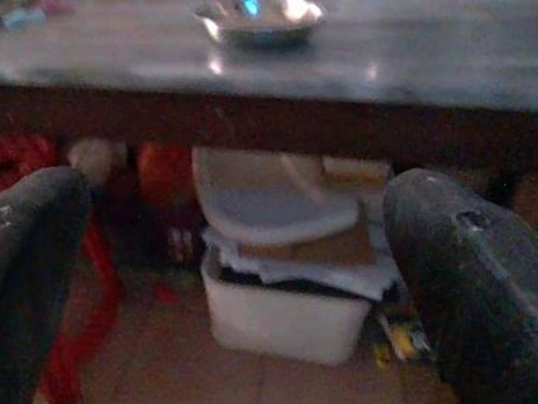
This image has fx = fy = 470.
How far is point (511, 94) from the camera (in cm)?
37.4
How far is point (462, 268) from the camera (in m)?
0.070
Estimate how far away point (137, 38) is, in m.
0.504
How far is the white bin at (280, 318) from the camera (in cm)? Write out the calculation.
Real span ≈ 30.2 cm
Opposite edges: (206, 295), (356, 343)
Apparent span = √((356 - 206)² + (343 - 295)²) = 157 px
Depth = focal length × real span / apparent span = 470 × 30.2 / 157 = 90.4 cm
